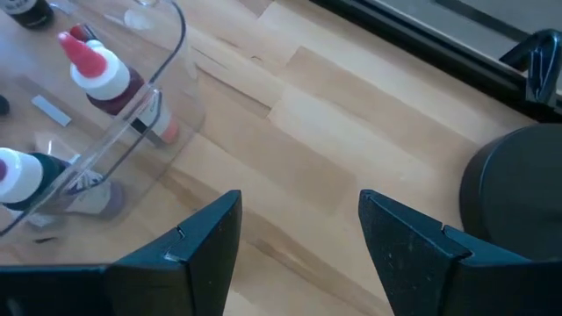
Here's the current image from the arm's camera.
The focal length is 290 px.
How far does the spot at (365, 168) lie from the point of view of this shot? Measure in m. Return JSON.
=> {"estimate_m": 0.253}
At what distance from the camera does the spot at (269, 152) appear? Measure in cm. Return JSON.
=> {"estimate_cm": 25.5}
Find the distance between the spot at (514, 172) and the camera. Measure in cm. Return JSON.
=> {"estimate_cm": 22.8}
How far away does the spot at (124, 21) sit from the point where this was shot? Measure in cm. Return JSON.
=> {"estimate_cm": 29.1}
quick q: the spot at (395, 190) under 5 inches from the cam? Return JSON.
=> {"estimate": false}
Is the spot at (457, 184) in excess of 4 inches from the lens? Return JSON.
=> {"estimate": true}
